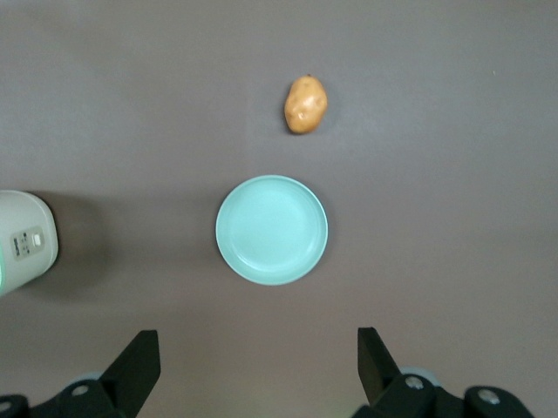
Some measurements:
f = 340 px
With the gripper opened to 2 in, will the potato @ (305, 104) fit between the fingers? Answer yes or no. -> no
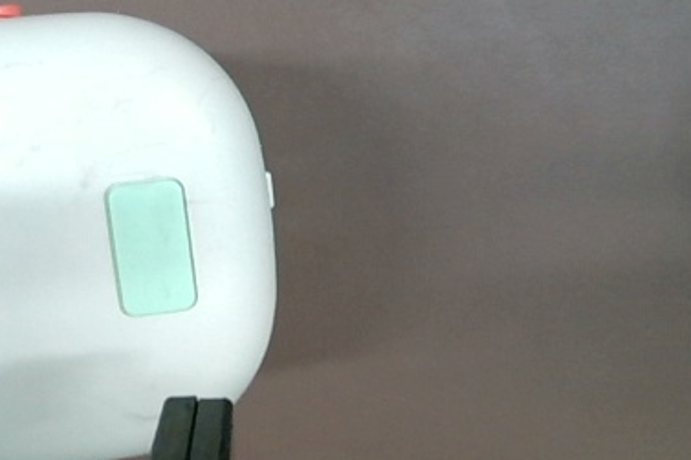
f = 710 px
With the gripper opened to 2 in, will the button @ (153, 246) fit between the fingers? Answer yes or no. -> yes
